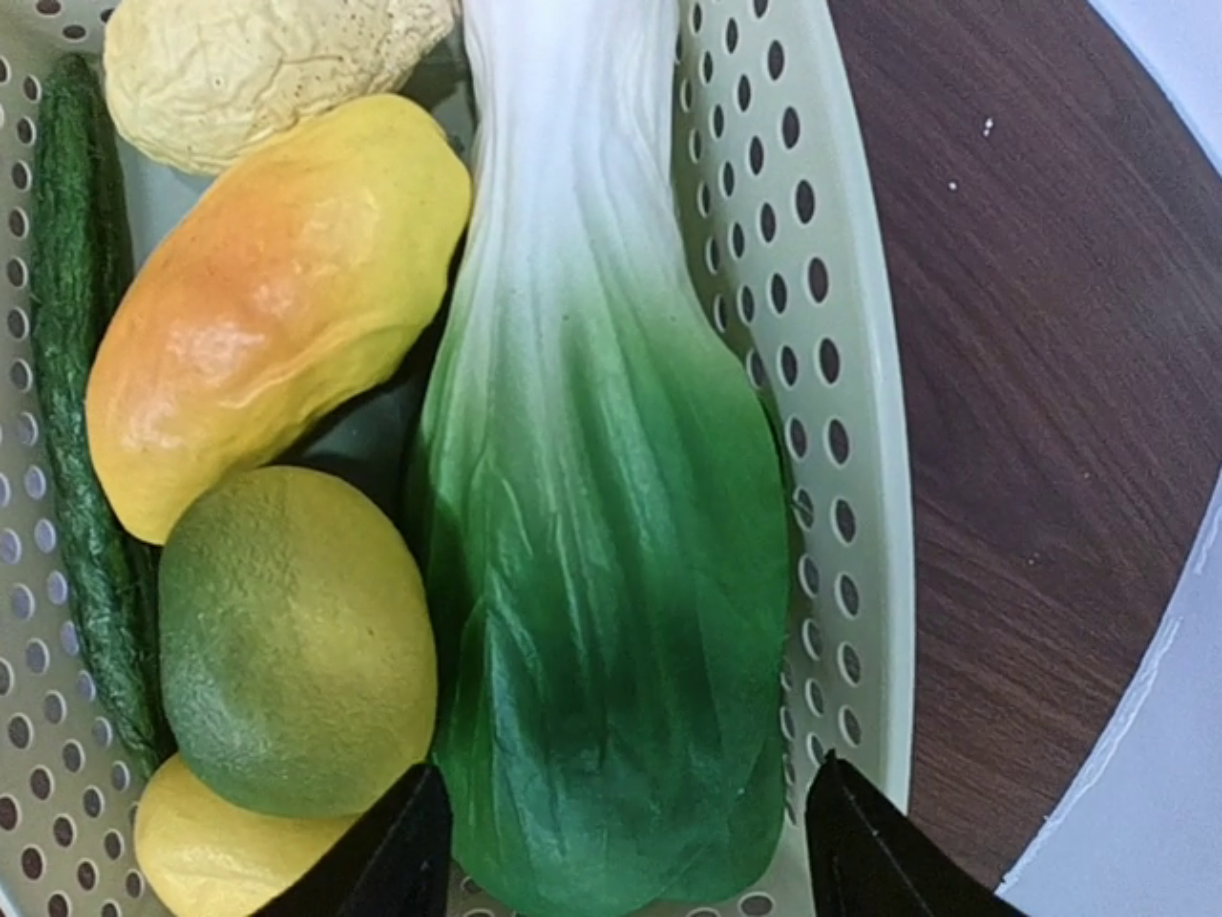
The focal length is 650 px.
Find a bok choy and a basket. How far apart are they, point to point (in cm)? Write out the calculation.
Bok choy: pixel (596, 495), depth ≈ 11.3 cm
Basket: pixel (770, 161), depth ≈ 11.7 cm
Gap across the image ≈ 7.3 cm
Depth gap = 11.7 - 11.3 = 0.4 cm
Distance = sqrt(gap across the image^2 + depth gap^2) = sqrt(7.3^2 + 0.4^2) = 7.3 cm
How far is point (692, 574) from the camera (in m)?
0.115
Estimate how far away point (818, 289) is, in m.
0.112
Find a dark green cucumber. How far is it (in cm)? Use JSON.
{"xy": [83, 268], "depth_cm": 12.3}
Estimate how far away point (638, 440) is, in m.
0.113
